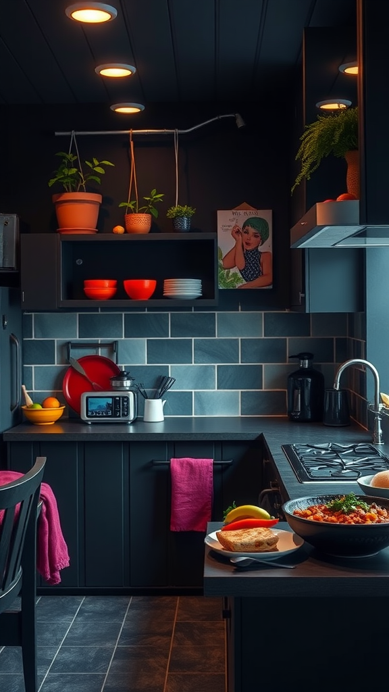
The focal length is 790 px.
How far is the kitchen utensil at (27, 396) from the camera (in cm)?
419.7
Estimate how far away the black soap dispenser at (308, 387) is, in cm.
412.5
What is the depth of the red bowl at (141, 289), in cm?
415.6
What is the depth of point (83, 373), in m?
4.32
